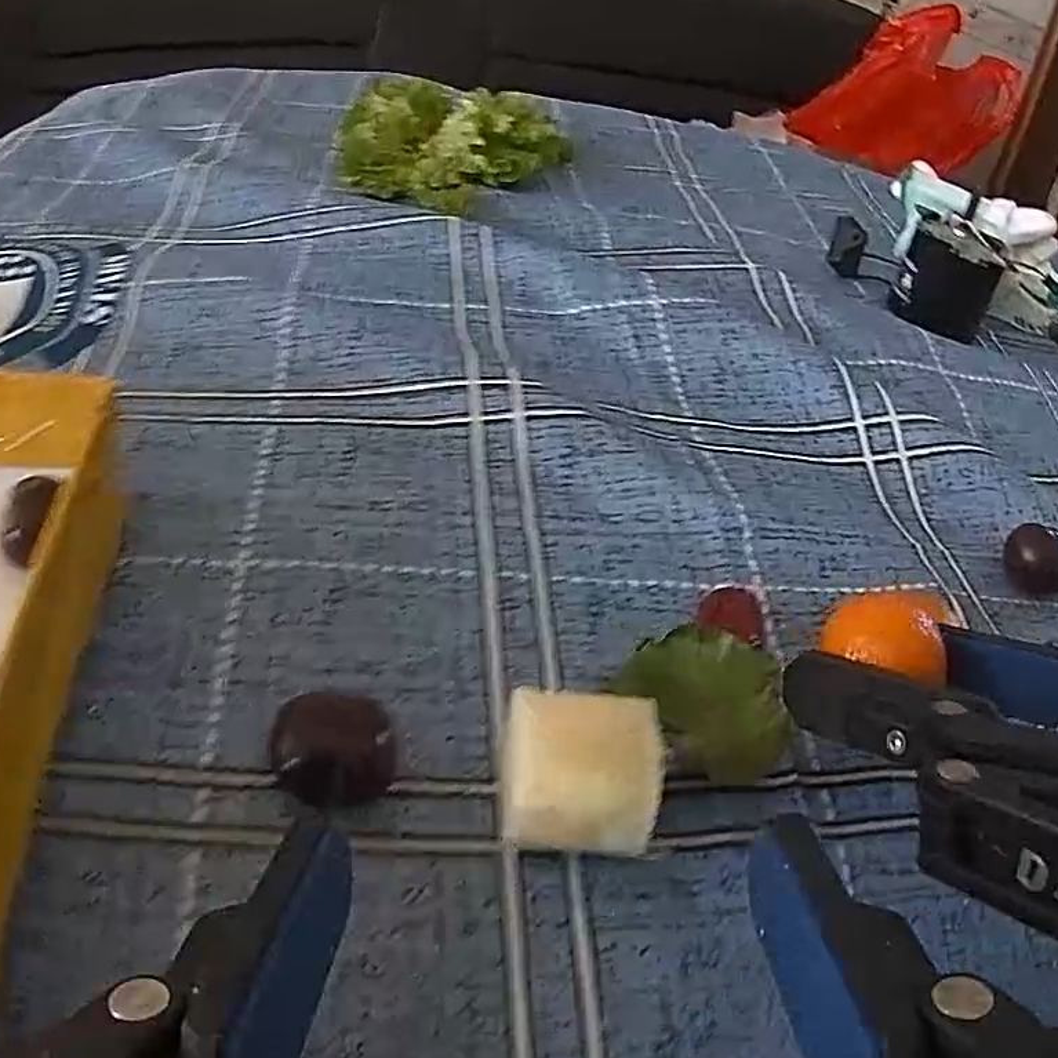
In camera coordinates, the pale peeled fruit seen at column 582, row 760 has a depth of 0.17 meters.
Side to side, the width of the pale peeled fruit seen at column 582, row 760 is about 0.03 meters.
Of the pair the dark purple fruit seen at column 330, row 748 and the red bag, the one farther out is the red bag.
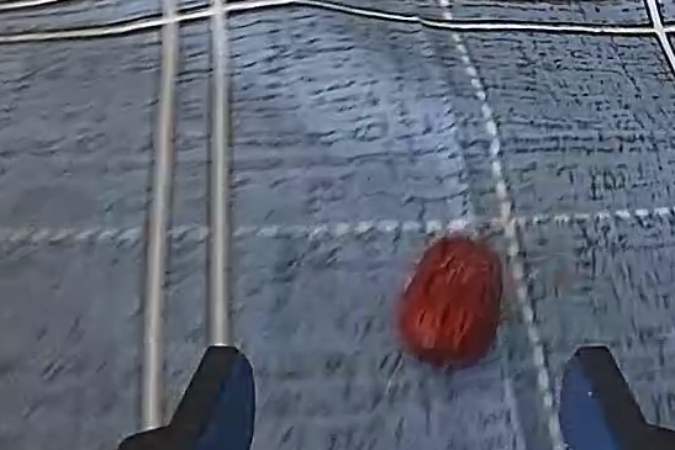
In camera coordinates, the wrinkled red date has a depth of 0.15 meters.
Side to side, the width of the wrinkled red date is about 0.02 meters.
